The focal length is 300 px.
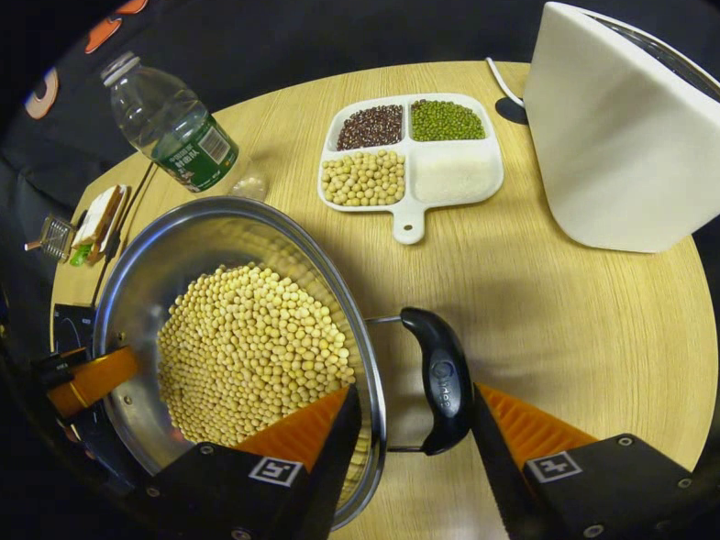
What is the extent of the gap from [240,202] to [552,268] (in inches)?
8.65

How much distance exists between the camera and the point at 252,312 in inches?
8.43

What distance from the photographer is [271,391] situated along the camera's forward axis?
18.6 cm

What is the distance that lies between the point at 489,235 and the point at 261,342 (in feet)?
0.627

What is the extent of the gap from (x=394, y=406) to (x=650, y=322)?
0.208 metres

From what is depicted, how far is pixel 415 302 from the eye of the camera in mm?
196

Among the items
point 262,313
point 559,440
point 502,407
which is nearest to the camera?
point 559,440

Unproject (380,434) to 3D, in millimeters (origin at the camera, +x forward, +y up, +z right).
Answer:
(112, -83, 6)

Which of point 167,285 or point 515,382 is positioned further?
point 167,285

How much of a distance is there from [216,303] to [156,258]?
0.230 feet

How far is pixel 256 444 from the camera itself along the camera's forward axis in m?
0.088

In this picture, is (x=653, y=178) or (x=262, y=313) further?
(x=262, y=313)

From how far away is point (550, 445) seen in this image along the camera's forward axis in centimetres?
6.9

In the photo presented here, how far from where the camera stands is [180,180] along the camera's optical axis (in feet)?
0.641

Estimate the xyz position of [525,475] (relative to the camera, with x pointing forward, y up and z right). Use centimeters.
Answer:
(5.6, -7.0, 4.5)

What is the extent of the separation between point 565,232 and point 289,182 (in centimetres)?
24.6

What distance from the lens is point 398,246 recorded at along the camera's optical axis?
216 millimetres

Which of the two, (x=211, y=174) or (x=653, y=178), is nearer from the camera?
(x=653, y=178)

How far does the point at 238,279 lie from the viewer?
0.228 meters

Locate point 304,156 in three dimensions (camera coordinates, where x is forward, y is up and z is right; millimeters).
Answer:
(281, 132, -62)

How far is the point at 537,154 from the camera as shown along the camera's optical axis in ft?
0.644

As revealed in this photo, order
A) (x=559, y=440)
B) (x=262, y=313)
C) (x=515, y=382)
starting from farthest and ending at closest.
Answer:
1. (x=262, y=313)
2. (x=515, y=382)
3. (x=559, y=440)

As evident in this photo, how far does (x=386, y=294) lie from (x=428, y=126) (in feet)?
0.601
